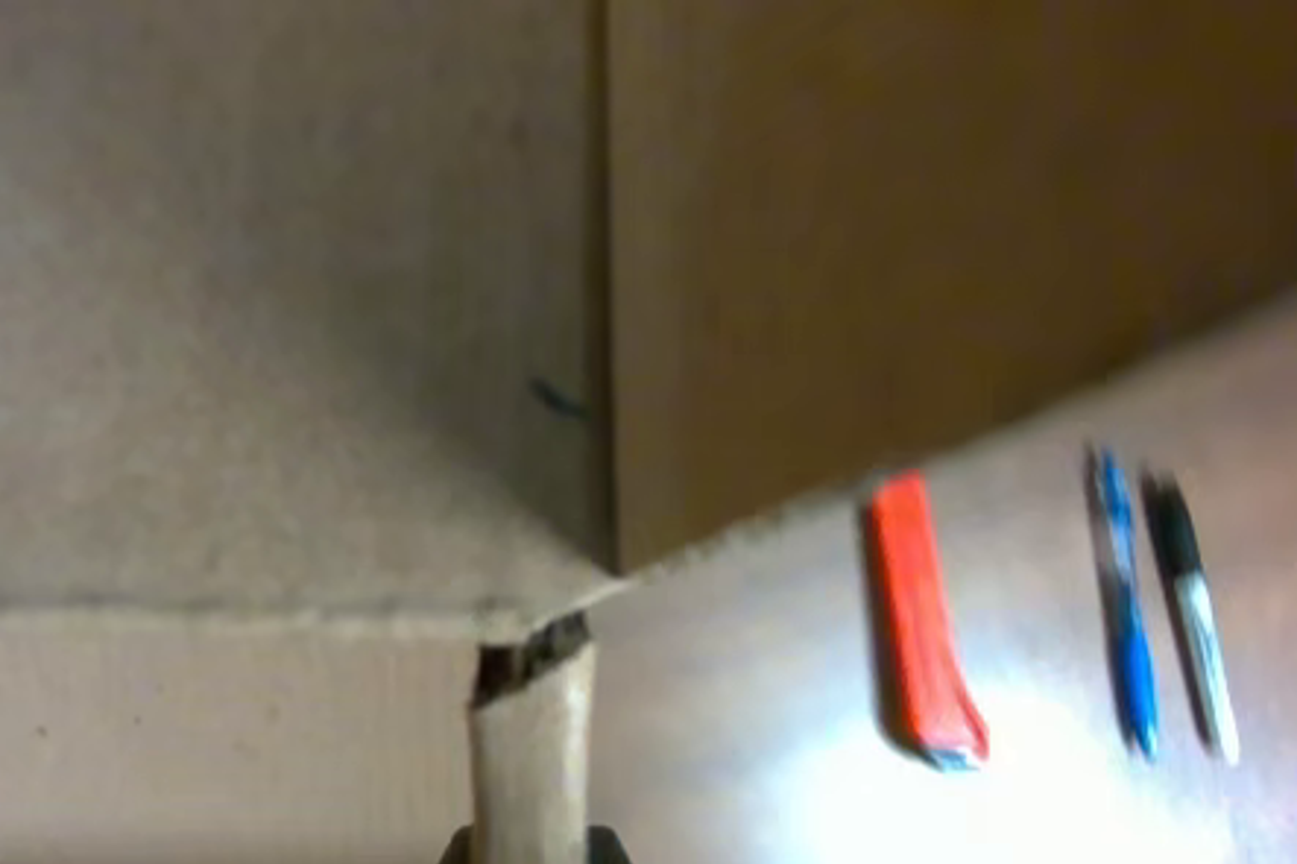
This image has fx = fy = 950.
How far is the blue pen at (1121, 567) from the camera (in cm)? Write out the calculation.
Physical size ≈ 14.4 cm
Edge pixels: (1108, 451), (1142, 754)
Size in pixels = sqrt((1142 - 1108)^2 + (754 - 451)^2) = 305 px
Distance from the camera = focal length * physical size / size in pixels = 950 * 14.4 / 305 = 44.9 cm
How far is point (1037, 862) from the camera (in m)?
0.432
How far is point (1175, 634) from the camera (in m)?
0.454
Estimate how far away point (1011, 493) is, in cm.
43.4
